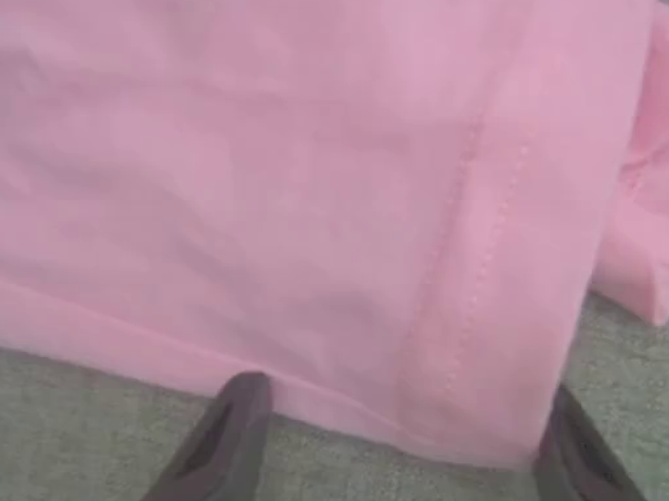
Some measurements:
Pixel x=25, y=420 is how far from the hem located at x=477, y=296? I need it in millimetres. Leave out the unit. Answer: 85
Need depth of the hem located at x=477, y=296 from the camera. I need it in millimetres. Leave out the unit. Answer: 93
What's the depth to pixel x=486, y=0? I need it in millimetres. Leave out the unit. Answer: 104
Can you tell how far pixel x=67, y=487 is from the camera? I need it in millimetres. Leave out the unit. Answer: 113
